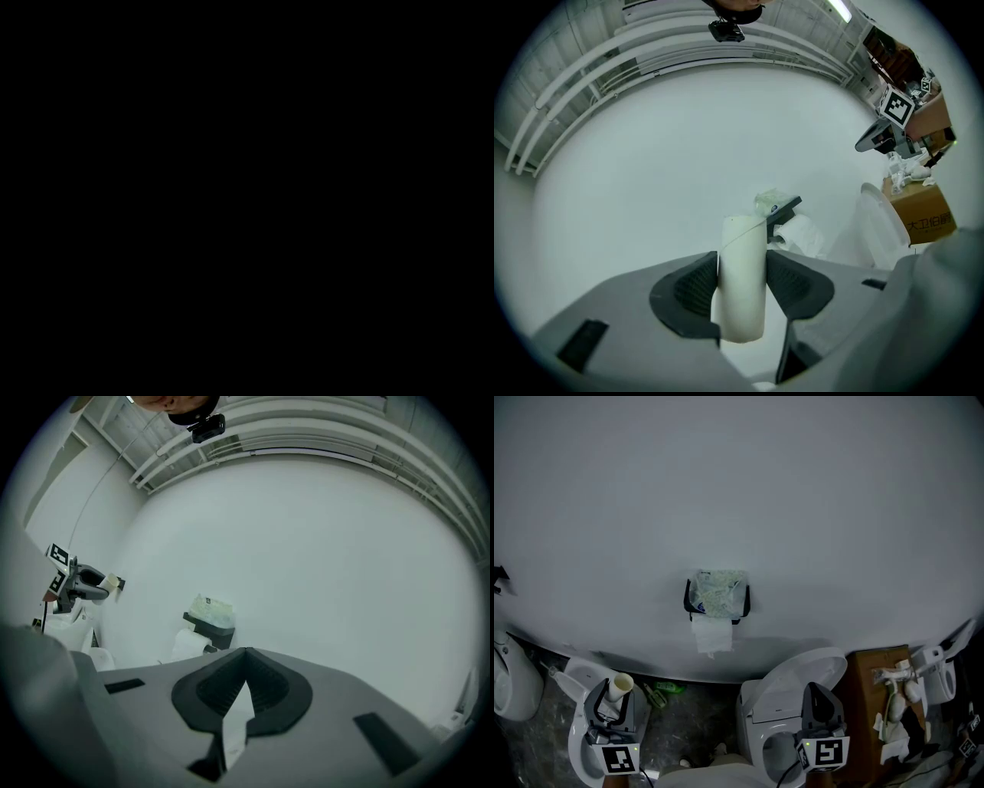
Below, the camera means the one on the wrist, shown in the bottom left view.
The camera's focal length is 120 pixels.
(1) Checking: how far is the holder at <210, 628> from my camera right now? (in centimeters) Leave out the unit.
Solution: 33.9
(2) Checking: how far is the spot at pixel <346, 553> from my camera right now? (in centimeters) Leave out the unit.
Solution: 35.2
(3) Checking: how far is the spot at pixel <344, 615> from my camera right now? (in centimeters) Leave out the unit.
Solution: 30.9
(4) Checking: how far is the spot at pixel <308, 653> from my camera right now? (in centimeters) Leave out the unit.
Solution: 31.5
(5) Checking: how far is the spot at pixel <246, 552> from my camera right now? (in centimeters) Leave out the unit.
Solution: 46.9
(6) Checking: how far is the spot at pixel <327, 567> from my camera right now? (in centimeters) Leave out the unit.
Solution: 36.3
